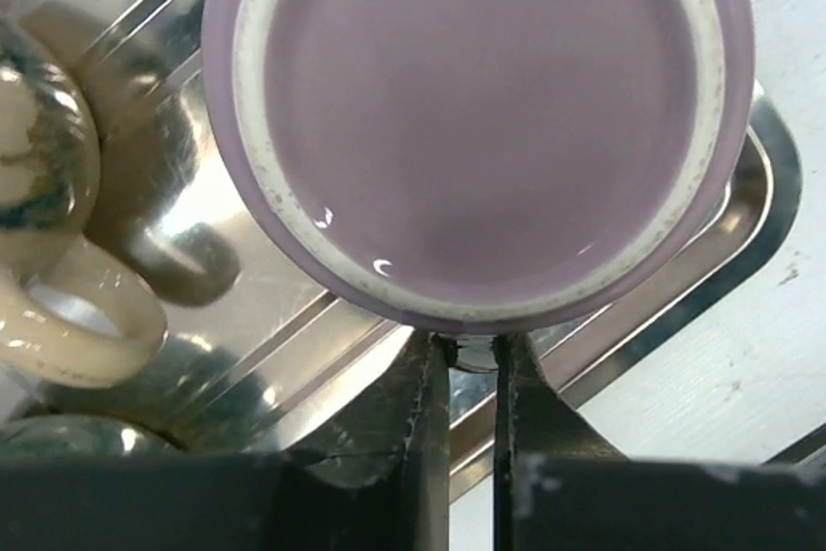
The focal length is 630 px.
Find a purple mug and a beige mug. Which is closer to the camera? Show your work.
Purple mug: at (478, 82), depth ≈ 9.5 cm
Beige mug: at (39, 219), depth ≈ 16.2 cm
Depths: 9.5 < 16.2
Closer: purple mug
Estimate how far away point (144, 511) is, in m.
0.032
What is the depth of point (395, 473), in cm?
6.6
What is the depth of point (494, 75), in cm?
9.5
